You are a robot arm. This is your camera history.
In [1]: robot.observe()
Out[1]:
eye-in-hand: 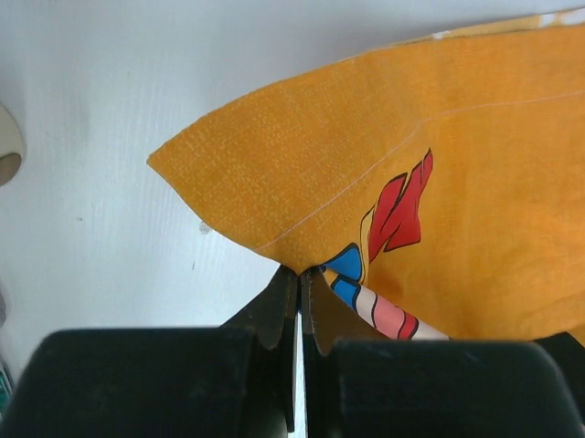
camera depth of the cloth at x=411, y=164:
20.4 centimetres
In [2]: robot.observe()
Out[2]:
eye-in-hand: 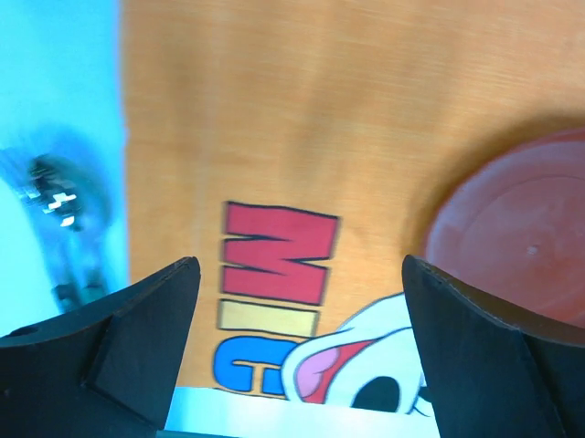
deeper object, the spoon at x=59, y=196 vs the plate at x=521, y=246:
the plate
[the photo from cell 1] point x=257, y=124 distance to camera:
13.0 centimetres
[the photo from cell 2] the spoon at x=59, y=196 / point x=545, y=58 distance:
28.2 centimetres
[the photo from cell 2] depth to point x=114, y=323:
8.3 centimetres
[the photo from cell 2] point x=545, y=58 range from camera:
19.1 centimetres
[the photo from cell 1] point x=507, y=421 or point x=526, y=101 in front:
point x=507, y=421
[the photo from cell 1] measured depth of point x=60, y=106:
21.7 centimetres
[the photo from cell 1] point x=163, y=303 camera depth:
28.4 centimetres
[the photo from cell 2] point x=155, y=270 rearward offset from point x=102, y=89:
4.9 centimetres
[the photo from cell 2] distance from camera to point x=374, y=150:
21.3 centimetres
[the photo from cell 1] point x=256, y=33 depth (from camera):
21.4 centimetres
